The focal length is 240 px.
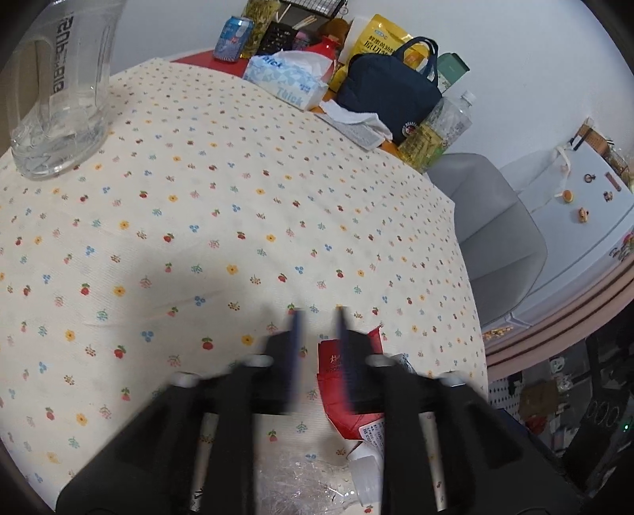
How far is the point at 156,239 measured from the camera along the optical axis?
5.68 inches

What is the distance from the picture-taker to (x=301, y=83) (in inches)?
13.02

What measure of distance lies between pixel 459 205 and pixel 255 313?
664 mm

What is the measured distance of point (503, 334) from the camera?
3.171 ft

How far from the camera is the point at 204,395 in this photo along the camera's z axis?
2.66 inches

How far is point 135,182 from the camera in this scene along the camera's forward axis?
6.08 inches

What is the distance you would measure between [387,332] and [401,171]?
13.14 inches

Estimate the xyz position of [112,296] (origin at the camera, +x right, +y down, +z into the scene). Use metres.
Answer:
(-0.126, 0.026, 0.109)

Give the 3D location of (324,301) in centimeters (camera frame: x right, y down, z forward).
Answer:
(0.6, 3.7, 18.9)

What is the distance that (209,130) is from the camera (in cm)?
23.2

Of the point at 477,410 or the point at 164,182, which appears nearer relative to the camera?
the point at 477,410

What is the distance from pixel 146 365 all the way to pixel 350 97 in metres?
0.577

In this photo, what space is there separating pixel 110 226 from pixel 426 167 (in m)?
0.576

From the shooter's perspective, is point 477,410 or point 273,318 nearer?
point 477,410

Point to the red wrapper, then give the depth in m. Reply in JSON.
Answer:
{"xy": [336, 395], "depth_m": 0.133}

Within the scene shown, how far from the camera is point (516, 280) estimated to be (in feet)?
1.521

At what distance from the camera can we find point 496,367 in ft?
3.554

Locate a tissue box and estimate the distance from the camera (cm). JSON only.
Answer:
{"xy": [282, 78], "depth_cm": 32.7}

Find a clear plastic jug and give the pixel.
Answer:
[59, 87]

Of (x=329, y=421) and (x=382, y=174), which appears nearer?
(x=329, y=421)
